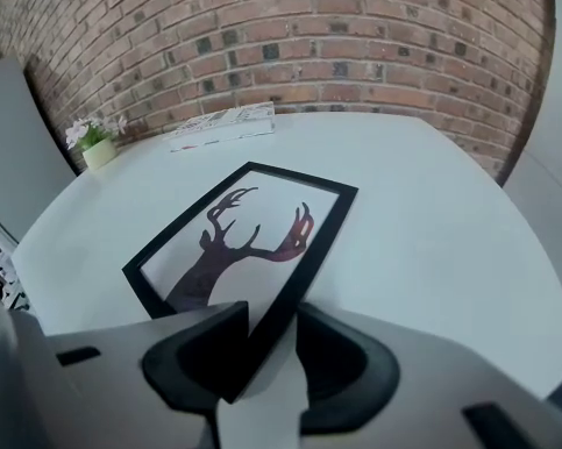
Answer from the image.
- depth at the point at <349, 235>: 6.4 in
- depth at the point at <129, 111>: 17.6 in
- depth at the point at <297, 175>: 9.3 in
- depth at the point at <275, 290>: 5.2 in
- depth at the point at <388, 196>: 7.6 in
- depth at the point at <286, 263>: 5.8 in
